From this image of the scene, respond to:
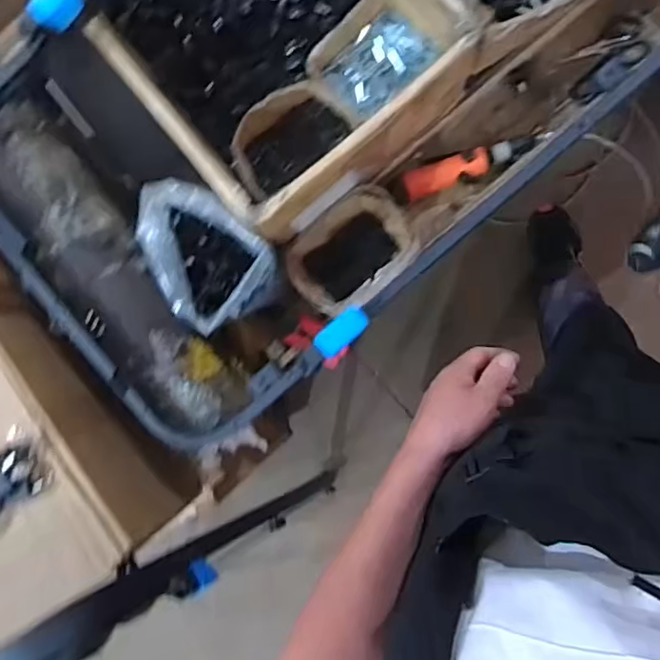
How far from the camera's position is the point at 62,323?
26.58 inches

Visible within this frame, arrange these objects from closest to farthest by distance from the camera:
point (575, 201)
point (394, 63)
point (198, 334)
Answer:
point (198, 334) → point (394, 63) → point (575, 201)

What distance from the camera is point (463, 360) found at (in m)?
0.640

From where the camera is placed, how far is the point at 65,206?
71.4cm

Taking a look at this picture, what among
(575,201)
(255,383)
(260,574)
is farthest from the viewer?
(260,574)

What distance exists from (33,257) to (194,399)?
0.826 feet

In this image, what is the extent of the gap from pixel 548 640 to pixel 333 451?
47.45 inches

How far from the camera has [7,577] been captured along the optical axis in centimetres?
68.4

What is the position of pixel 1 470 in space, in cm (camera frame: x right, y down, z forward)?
(-35.3, 15.1, 64.2)

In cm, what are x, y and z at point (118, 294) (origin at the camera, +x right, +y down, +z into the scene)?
(-25.0, -4.2, 70.6)

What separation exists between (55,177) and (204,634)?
4.731 ft

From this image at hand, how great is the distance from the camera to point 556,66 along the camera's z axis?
2.784 feet

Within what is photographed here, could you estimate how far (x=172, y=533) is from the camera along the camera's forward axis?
0.859m

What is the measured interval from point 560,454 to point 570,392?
0.210m

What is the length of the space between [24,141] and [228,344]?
0.367 metres

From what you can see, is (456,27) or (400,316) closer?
(456,27)

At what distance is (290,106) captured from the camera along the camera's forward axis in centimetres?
81.4

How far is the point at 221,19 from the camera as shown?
83.5 cm

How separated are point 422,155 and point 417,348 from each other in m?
0.700

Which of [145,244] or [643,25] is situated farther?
[643,25]

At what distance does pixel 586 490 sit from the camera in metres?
0.416

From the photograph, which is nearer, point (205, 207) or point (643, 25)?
point (205, 207)

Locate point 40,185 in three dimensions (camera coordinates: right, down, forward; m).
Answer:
(-0.345, -0.172, 0.713)
